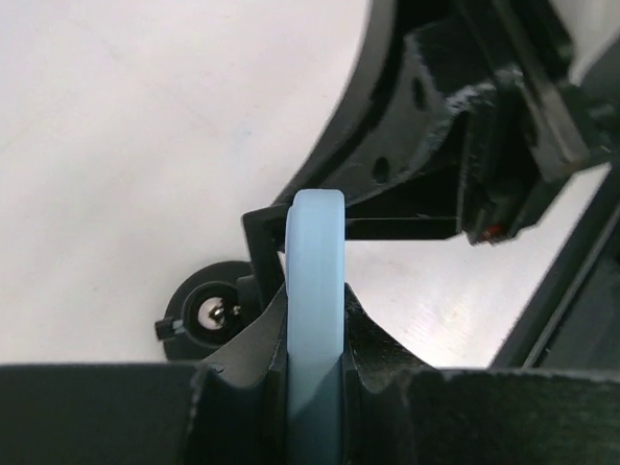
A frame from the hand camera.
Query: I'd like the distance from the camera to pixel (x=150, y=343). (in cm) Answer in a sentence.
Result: The range from the camera to pixel (x=150, y=343) is 32.1 cm.
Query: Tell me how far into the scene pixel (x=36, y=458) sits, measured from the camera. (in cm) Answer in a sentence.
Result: The range from the camera to pixel (x=36, y=458) is 3.0 cm.
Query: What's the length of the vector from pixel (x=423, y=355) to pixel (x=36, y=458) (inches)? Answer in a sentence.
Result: The direct distance between pixel (x=423, y=355) and pixel (x=36, y=458) works out to 13.4 in.
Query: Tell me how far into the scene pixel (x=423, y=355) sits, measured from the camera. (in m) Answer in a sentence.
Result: The distance from the camera to pixel (x=423, y=355) is 0.339 m.
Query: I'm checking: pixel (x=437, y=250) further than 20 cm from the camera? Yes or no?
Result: yes
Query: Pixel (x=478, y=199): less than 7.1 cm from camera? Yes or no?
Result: no
